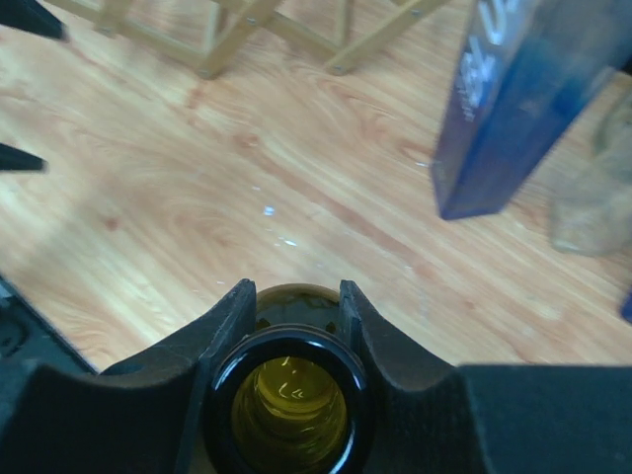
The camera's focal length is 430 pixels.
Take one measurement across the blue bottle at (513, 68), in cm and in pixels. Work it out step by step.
True size ≈ 7.7 cm
Opposite edges: (468, 30), (572, 119)
Size in pixels = sqrt((572 - 468)^2 + (119 - 30)^2) = 137 px
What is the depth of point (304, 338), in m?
0.087
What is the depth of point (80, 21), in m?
0.544
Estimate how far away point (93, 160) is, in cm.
48.0
